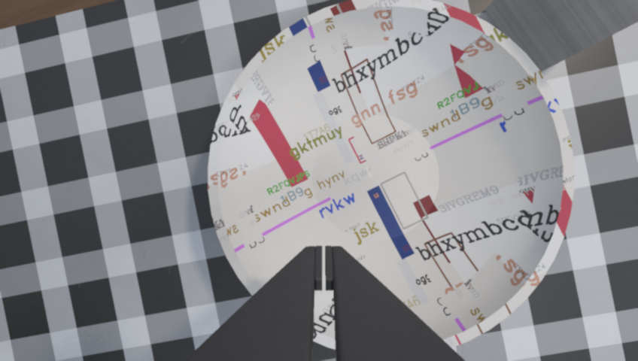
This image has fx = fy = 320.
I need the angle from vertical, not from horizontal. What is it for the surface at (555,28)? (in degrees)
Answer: 0
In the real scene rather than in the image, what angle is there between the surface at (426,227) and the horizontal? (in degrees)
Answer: 32
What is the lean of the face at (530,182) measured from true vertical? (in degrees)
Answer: 41
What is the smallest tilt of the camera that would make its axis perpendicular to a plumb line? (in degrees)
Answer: 86
